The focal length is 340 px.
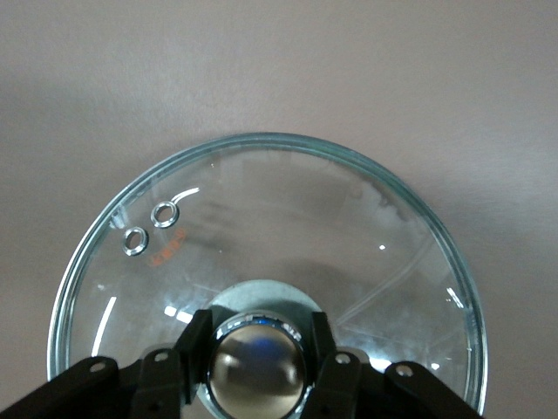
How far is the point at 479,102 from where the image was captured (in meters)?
0.206

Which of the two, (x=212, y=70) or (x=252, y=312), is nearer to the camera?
(x=252, y=312)

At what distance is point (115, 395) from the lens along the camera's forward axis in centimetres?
10.4

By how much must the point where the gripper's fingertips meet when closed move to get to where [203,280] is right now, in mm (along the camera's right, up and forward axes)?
(-39, 19, 51)

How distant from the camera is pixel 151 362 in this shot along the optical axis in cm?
11.2

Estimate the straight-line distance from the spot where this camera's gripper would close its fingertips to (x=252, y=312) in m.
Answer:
0.041

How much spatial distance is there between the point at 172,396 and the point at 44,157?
0.692 feet

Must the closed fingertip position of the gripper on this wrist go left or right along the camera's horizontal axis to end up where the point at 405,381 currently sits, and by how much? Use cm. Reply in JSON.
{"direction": "right", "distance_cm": 4.8}

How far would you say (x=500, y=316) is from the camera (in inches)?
9.01

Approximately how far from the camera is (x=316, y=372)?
0.441ft

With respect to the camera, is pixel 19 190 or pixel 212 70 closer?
pixel 212 70

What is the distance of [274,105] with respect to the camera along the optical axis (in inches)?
8.39

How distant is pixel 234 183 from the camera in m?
0.208

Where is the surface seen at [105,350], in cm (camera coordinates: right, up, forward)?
(-11.1, -8.6, 21.1)

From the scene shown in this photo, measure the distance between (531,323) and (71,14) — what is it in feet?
1.190

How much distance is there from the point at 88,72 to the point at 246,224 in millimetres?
142

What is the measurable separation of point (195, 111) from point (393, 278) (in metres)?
0.163

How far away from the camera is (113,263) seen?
20.9cm

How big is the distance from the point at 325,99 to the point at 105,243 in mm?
162

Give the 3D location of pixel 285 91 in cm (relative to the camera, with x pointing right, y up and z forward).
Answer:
(0.2, 7.6, 21.1)

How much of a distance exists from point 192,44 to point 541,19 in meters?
0.208

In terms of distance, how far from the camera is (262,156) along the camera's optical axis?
0.674 feet

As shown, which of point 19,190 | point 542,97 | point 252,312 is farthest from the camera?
point 19,190

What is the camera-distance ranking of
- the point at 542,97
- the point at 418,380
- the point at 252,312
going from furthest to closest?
the point at 542,97
the point at 252,312
the point at 418,380

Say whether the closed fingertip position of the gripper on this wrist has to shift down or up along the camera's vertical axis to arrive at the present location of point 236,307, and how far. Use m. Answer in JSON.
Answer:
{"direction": "up", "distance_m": 0.021}

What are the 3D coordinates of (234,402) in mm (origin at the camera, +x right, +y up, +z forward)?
(-17, -70, 125)

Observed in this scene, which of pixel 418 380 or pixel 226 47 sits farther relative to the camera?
pixel 226 47
